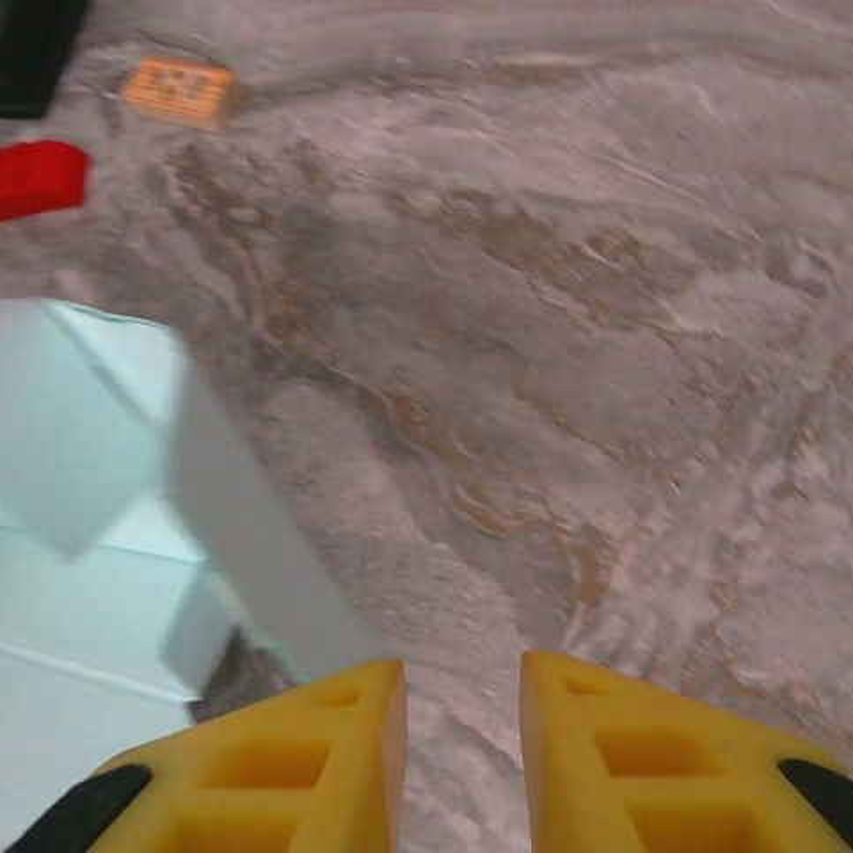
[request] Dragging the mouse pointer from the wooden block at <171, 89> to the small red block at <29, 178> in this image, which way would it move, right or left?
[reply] left
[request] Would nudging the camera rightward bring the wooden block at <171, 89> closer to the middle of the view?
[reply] no
